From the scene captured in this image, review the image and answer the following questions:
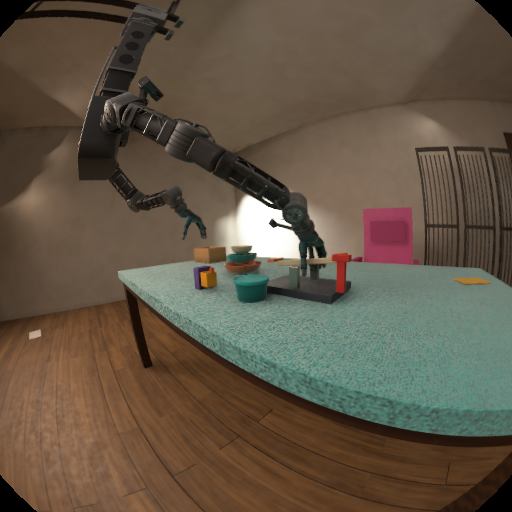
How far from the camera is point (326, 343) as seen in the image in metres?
0.310

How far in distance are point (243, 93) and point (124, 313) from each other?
3477 millimetres

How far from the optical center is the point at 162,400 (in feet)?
3.003

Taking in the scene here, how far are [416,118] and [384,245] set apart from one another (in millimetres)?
2254

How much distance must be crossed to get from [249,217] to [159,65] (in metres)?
3.409

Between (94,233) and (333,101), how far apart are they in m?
4.236

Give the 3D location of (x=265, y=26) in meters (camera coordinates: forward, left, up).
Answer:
(1.029, -0.091, 2.187)

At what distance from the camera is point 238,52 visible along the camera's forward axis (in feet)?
4.619

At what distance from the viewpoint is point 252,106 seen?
258.0 centimetres

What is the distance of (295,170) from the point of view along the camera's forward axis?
346.7 cm

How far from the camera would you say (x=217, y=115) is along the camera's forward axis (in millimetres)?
2773

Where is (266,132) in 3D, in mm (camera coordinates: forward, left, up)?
(3507, -208, 2445)

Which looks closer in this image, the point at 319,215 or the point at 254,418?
the point at 254,418

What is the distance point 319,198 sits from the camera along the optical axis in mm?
3229

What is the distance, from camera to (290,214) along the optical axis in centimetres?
50.8

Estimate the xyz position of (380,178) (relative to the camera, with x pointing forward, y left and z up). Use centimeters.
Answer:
(247.9, -185.4, 115.4)

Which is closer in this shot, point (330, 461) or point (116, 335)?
point (330, 461)

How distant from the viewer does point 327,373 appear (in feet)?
0.756

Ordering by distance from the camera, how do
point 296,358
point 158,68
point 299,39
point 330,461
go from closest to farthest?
point 296,358 → point 330,461 → point 299,39 → point 158,68

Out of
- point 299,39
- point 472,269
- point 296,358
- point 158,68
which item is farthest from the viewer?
point 158,68

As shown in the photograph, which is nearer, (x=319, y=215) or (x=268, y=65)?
(x=268, y=65)

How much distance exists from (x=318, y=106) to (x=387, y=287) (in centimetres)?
318.9

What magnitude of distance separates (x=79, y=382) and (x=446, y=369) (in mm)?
1839
